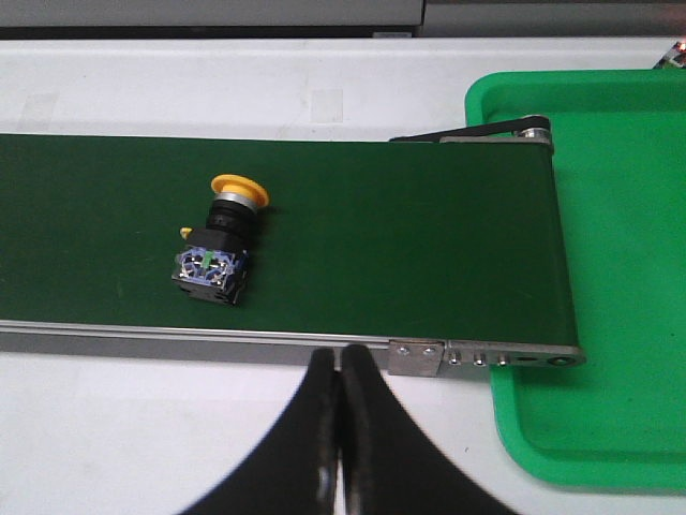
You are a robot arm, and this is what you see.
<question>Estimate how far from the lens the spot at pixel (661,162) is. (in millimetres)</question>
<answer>431</answer>
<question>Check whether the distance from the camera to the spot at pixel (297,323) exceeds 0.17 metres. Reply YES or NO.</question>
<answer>YES</answer>
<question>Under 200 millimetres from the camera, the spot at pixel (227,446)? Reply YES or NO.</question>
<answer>NO</answer>
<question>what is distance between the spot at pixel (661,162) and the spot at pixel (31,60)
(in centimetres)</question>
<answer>58.8</answer>
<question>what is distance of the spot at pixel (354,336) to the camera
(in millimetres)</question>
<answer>312</answer>
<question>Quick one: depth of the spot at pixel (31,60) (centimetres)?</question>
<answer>53.1</answer>
